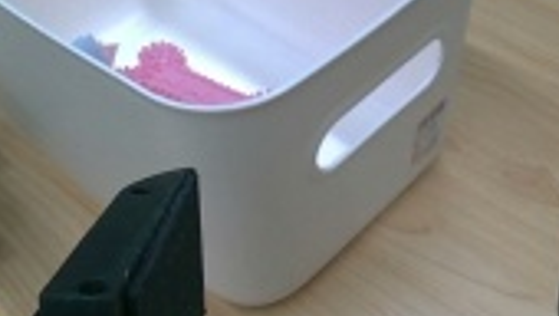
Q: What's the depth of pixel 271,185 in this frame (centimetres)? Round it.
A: 27 cm.
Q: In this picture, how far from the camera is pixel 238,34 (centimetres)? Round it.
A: 49 cm.
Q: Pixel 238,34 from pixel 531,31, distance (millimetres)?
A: 197 mm.
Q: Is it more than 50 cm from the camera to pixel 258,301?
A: No.
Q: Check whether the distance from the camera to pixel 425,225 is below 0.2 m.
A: No.
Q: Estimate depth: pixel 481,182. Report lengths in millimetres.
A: 394 mm.
